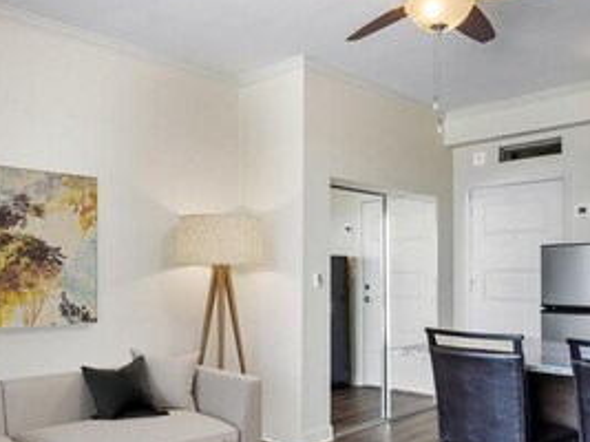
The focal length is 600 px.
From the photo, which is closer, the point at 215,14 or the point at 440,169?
the point at 215,14

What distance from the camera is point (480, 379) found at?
243cm

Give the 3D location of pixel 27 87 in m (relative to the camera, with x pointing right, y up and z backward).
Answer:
(-1.64, 0.81, -3.96)

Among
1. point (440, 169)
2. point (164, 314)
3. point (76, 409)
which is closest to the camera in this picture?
point (76, 409)

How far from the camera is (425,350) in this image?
295 cm

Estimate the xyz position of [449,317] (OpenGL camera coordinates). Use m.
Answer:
(1.61, -1.01, -5.94)

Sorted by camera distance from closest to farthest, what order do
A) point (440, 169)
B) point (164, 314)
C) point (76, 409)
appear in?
point (76, 409) < point (164, 314) < point (440, 169)

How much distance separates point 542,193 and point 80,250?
4.02 metres

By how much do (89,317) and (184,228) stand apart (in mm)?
879

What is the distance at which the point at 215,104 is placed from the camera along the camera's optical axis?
16.2 ft

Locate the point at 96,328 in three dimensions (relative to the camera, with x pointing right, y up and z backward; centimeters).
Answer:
(-132, -74, -410)

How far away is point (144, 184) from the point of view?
175 inches

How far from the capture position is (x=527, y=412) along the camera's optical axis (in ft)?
7.60

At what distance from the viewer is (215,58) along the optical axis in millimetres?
4641

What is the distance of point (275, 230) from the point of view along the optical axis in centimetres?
473

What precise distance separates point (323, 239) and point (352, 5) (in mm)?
1749

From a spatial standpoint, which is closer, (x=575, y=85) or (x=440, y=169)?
(x=575, y=85)

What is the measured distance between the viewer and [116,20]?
160 inches

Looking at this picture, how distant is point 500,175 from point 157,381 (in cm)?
379

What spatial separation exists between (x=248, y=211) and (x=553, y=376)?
2.91 metres

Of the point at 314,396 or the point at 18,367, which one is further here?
the point at 314,396

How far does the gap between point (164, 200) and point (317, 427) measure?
6.84ft

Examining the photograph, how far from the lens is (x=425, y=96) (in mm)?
5539
